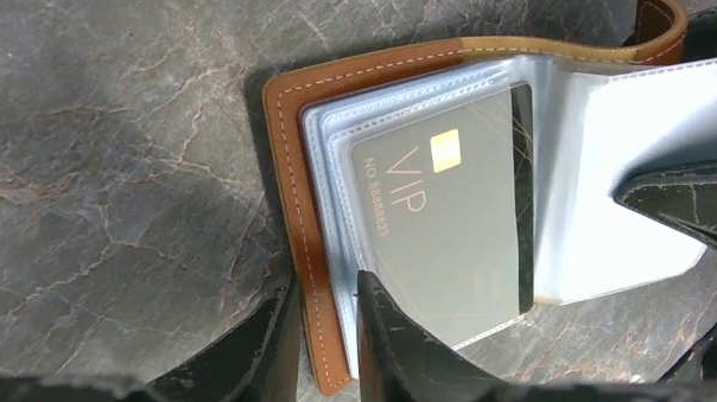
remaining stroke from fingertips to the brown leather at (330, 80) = 2.9cm
